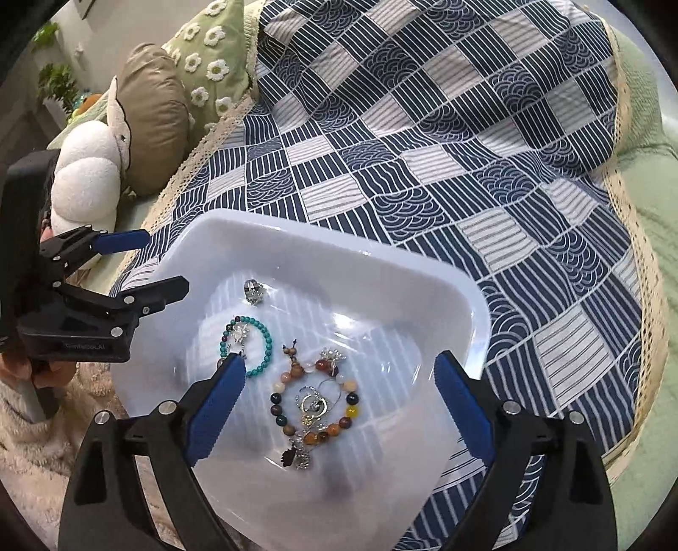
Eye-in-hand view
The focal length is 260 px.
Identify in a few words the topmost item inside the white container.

A small silver-colored trinket

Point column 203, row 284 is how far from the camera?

25.4 cm

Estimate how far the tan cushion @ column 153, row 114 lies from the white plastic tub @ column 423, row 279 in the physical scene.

48.9 cm

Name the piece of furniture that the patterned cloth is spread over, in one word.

Sofa

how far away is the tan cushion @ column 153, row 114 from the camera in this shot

29.4 cm

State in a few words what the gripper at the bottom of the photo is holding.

Nothing, it's empty

